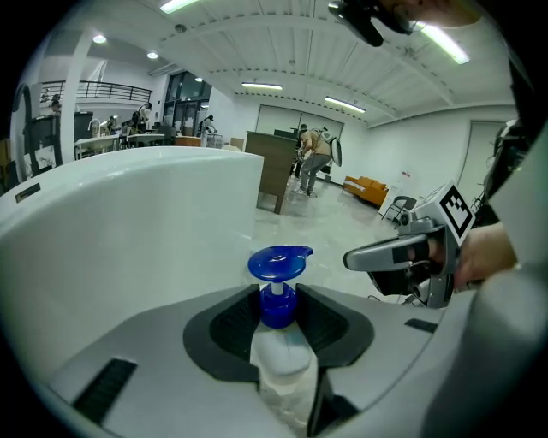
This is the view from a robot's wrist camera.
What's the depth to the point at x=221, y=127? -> 4.62 meters
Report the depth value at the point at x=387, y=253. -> 0.13 meters
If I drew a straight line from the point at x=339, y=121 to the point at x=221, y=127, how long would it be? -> 4.93 meters
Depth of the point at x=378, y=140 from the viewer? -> 3.47 meters
